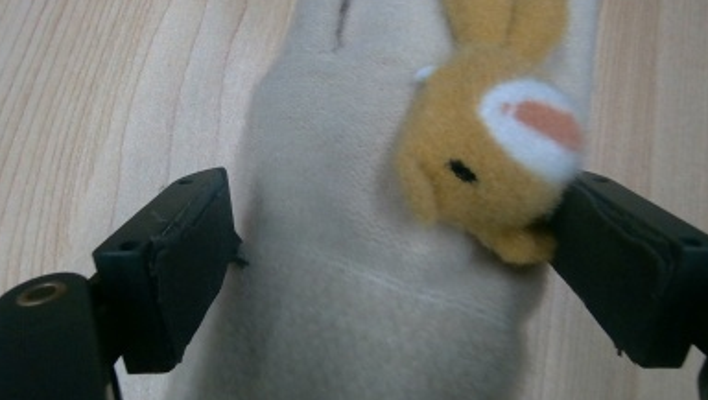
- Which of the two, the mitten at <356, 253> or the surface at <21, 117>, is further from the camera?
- The surface at <21, 117>.
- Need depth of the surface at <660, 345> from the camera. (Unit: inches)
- 2.4 inches.
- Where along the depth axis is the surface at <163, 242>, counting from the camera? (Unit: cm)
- 6.9 centimeters.
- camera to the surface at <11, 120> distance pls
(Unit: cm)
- 13.5 centimeters.
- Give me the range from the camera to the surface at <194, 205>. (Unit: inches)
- 3.2 inches.
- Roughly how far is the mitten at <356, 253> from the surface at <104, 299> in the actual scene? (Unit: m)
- 0.046 meters.
